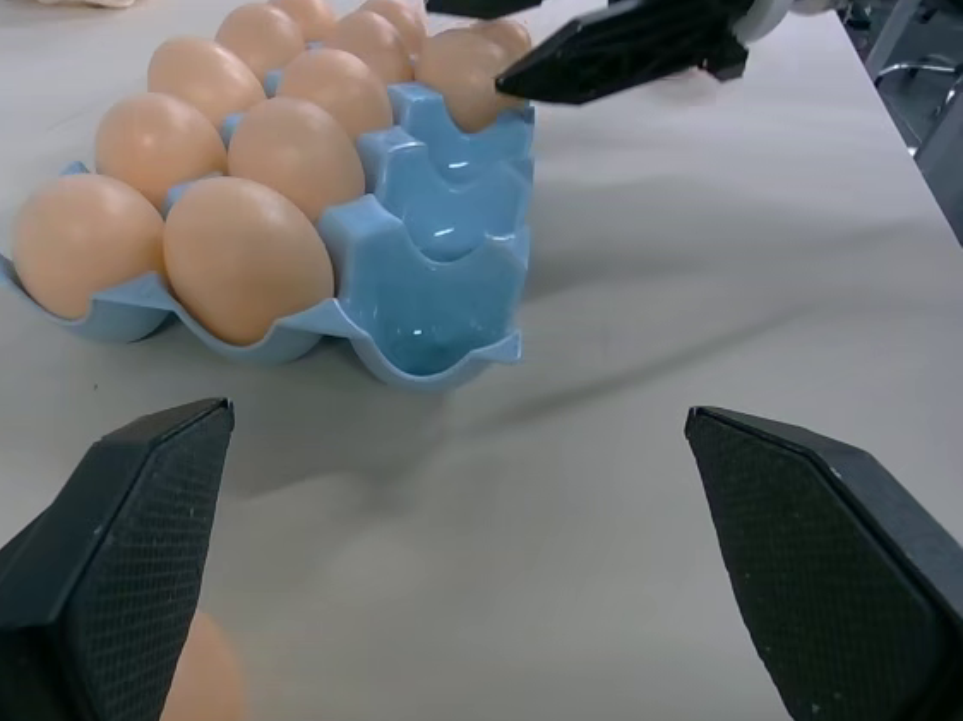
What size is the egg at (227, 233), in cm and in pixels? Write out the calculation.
Physical size ≈ 4.1 cm
Endpoints: (196, 184), (280, 317)
Size in pixels = √((280 - 196)² + (317 - 184)²) = 157 px
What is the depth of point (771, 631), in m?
0.08
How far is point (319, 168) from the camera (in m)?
0.19
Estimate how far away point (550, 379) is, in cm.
19.8
